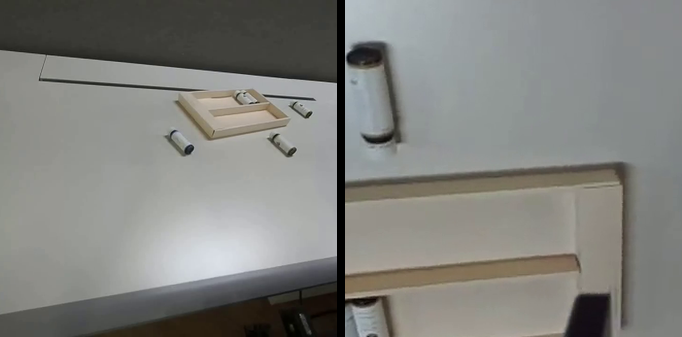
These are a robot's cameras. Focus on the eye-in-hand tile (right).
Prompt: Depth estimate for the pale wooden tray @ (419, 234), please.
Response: Roughly 65 cm.

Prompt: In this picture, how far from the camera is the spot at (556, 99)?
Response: It's roughly 60 cm from the lens.

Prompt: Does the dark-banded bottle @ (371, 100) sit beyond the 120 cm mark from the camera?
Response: No.

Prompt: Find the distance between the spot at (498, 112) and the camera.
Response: The camera is 60 cm from the spot at (498, 112).

